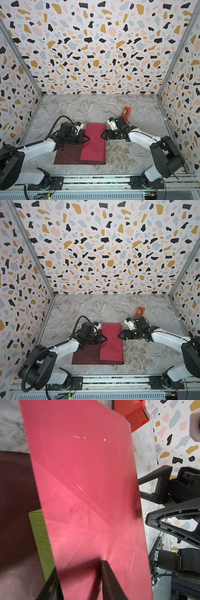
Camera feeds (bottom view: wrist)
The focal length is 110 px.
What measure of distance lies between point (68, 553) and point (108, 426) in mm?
101

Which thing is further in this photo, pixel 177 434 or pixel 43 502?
pixel 177 434

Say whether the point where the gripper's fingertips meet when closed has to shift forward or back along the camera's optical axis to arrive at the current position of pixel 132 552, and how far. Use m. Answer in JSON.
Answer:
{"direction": "forward", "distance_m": 0.046}

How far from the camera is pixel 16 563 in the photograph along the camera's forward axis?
10.1 centimetres

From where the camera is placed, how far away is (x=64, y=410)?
62 mm

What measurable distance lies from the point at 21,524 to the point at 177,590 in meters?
0.884

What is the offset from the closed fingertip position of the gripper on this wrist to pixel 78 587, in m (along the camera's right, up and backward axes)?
(0.001, 0.002, 0.021)

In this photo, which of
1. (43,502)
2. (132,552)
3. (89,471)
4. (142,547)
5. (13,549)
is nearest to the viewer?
(43,502)

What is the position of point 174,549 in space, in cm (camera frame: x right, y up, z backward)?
(43.2, -27.6, -72.7)

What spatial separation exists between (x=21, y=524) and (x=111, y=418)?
13.1cm

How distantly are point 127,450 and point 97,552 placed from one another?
112mm

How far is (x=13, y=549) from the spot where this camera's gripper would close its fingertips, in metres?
0.074

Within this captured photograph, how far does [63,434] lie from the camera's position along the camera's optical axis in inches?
2.38

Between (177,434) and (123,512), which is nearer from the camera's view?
(123,512)

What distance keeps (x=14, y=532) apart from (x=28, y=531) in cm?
1.4

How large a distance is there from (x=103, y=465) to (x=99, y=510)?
0.034m

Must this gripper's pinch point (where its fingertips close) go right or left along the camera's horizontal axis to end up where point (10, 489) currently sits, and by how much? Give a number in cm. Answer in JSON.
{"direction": "left", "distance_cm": 7.7}

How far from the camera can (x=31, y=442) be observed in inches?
1.84

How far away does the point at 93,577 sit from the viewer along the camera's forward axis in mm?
80

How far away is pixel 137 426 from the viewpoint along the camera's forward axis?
28.1 cm

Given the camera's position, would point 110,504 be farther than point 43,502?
Yes

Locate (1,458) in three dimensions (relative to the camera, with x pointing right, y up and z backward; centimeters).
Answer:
(-9.7, 3.9, -10.0)

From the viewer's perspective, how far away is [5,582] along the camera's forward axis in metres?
0.092

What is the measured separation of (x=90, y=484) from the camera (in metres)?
0.078

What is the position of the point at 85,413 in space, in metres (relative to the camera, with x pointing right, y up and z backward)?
(-0.010, 0.054, -0.076)

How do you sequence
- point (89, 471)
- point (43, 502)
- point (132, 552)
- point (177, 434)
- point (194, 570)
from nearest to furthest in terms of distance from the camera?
1. point (43, 502)
2. point (89, 471)
3. point (132, 552)
4. point (194, 570)
5. point (177, 434)

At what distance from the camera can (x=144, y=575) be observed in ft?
0.535
